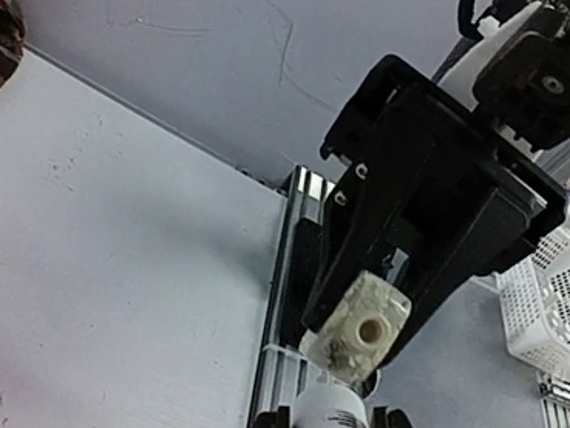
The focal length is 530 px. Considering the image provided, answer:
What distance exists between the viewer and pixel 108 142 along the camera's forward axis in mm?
643

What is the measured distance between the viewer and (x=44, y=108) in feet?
2.006

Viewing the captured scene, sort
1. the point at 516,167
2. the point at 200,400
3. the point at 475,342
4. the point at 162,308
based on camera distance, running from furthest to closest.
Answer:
the point at 475,342 → the point at 162,308 → the point at 200,400 → the point at 516,167

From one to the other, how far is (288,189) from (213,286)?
0.228 metres

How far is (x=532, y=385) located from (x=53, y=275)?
2.445 ft

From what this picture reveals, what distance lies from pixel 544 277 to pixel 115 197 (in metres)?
0.895

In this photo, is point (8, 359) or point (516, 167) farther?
point (8, 359)

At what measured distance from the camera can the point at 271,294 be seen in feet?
2.112

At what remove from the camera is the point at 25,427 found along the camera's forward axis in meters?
0.402

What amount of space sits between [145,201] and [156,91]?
7.05 inches

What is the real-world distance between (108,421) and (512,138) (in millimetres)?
421

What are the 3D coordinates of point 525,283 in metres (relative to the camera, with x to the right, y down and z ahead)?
(0.398, 0.123, 0.811)

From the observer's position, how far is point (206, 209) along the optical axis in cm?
66.9

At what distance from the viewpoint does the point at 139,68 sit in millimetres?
690

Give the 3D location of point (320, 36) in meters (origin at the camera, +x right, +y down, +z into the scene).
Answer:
(0.042, -0.220, 0.625)

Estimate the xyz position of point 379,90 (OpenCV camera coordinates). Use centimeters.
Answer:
(3.8, -5.0, 20.7)

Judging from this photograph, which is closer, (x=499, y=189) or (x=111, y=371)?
(x=499, y=189)

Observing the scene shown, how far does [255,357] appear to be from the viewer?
579 mm

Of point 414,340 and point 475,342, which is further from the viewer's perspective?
point 475,342

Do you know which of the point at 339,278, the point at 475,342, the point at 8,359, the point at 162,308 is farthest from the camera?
the point at 475,342

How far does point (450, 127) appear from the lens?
7.53 inches

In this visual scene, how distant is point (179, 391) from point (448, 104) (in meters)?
0.416

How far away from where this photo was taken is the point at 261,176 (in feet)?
2.552
